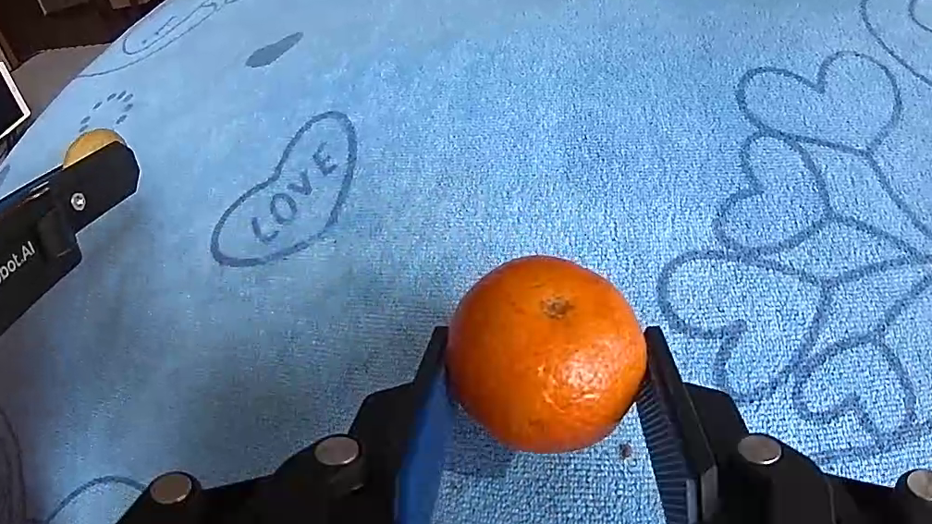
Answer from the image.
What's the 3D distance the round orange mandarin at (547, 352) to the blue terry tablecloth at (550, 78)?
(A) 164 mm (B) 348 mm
A
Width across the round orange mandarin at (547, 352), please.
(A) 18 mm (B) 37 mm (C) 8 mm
B
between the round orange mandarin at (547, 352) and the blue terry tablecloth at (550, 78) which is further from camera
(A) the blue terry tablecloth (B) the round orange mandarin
A
